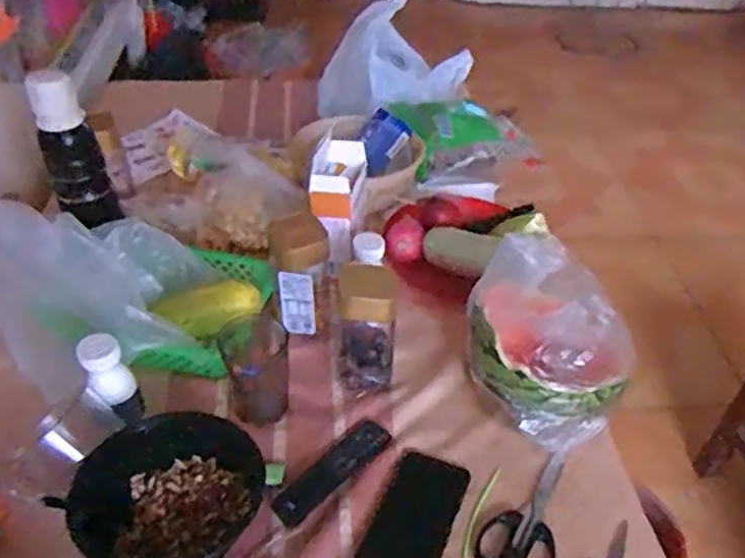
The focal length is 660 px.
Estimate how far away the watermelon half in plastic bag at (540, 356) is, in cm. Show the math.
Edges: (485, 269), (610, 413)
True size ~ 21.1 cm
Size in pixels = sqrt((610 - 485)**2 + (413 - 269)**2) = 191 px
Distance = focal length * true size / size in pixels = 660 * 21.1 / 191 = 72.9 cm
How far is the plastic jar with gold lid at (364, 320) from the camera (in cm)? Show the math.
Edges: (367, 264), (367, 394)
True size ~ 15.0 cm
Size in pixels = 394 - 264 = 130 px
Distance = focal length * true size / size in pixels = 660 * 15.0 / 130 = 76.2 cm
